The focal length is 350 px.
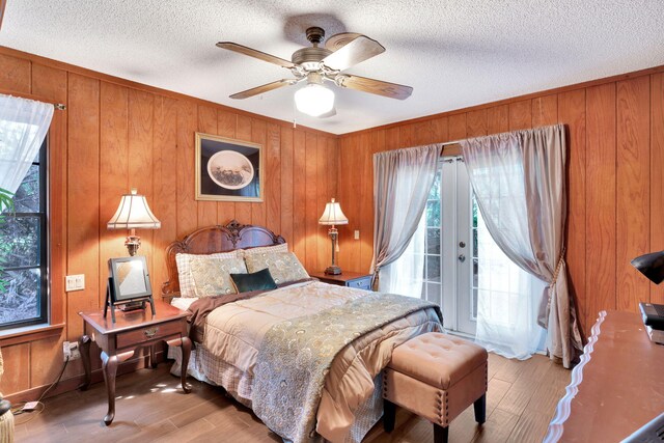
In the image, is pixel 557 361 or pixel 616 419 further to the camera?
pixel 557 361

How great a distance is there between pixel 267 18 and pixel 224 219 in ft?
7.15

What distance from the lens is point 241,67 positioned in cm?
277

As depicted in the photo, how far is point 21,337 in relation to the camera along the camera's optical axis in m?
2.51

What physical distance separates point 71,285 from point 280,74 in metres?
2.36

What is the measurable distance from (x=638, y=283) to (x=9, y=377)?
15.9ft

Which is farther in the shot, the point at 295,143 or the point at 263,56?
the point at 295,143

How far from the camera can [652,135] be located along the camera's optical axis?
111 inches

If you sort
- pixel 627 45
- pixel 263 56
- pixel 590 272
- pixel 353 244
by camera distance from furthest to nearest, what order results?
1. pixel 353 244
2. pixel 590 272
3. pixel 627 45
4. pixel 263 56

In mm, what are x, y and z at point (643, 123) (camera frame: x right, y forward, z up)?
(2524, 2855, 789)

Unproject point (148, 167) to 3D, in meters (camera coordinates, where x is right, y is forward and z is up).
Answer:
(-1.66, 3.19, 0.49)

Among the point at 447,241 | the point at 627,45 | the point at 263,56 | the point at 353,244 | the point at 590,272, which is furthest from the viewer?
the point at 353,244

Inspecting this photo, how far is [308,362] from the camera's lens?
1.97 meters

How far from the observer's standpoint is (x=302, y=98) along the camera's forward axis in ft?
7.08

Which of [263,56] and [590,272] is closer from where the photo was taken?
[263,56]

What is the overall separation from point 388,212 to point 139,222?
8.92ft

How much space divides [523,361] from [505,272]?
839 mm

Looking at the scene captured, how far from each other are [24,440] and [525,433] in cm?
308

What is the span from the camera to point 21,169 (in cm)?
244

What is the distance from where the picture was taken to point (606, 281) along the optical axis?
9.92 feet

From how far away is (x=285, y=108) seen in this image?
3.82 metres

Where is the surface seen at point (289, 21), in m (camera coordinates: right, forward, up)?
(-0.25, 2.12, 1.20)

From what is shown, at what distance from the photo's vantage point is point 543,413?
244 centimetres
